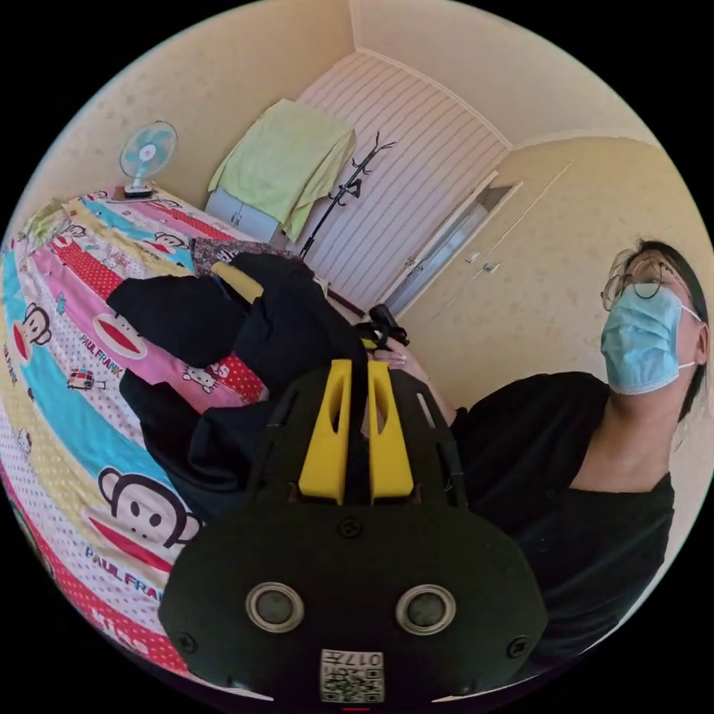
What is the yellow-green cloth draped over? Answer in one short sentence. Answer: The yellow-green cloth is draped over a cabinet next to the coat rack.
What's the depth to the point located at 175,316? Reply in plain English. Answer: In this image, the depth of the point located at 175,316 is roughly 0.332m.
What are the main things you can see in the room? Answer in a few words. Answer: Bed, fan, coat rack, black clothing, cabinet, masked person
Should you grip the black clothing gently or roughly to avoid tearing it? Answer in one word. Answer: Gently
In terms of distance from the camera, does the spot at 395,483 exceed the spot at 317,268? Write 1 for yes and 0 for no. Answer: 0
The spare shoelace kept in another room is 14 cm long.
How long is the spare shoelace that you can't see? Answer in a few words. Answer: 14 cm long
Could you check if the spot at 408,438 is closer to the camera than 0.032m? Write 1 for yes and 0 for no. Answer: 0
